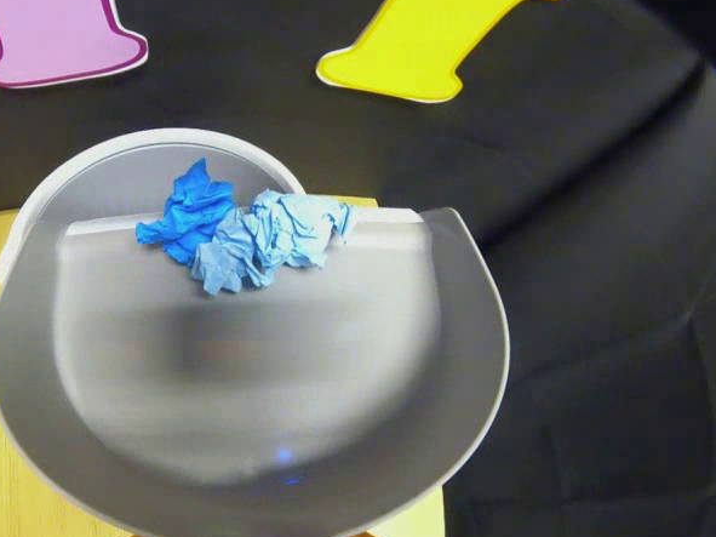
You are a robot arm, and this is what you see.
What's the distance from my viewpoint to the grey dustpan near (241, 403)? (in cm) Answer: 14.3 centimeters.
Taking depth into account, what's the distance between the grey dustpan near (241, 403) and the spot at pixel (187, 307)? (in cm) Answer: 5.5 centimeters.
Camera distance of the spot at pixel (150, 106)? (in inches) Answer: 12.4 inches.
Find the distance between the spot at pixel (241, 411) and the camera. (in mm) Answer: 141 millimeters.
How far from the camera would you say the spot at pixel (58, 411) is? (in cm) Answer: 10.9 centimeters.
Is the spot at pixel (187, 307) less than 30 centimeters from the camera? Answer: Yes.
